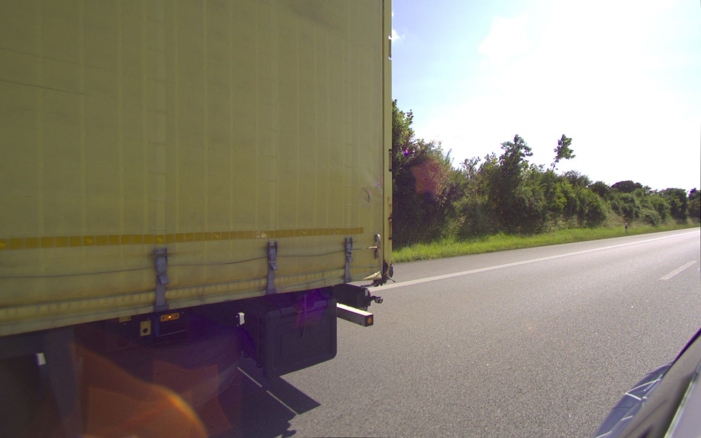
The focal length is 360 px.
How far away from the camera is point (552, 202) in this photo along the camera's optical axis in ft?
102

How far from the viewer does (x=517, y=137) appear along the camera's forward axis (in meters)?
25.4

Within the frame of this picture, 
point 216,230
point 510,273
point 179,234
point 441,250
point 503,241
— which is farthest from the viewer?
point 503,241

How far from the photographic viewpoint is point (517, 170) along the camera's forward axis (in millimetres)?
25770

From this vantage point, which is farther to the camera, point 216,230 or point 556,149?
point 556,149

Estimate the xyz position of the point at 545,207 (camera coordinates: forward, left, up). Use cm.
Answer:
(2876, -1585, 59)

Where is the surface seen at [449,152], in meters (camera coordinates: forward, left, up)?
(20.68, -5.89, 3.40)

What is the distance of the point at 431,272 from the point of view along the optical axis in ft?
31.2

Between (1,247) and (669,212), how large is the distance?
8167 cm

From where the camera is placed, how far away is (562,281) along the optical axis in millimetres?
8281

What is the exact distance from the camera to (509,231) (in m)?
24.2

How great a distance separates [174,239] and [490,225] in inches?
930

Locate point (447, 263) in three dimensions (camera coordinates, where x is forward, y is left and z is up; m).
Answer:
(11.43, -3.21, -1.47)

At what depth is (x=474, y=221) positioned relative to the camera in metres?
22.8

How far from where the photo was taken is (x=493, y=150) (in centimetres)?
3219

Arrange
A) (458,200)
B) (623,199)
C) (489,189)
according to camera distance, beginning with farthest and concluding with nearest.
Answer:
(623,199), (489,189), (458,200)

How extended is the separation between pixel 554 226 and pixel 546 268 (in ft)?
68.0

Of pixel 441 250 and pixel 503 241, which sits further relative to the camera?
pixel 503 241

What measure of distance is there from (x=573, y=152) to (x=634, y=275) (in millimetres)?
29328

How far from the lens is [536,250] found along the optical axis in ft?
51.6

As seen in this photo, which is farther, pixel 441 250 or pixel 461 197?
pixel 461 197

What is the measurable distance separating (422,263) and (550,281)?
391 centimetres

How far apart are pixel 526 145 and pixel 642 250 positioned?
10891 mm
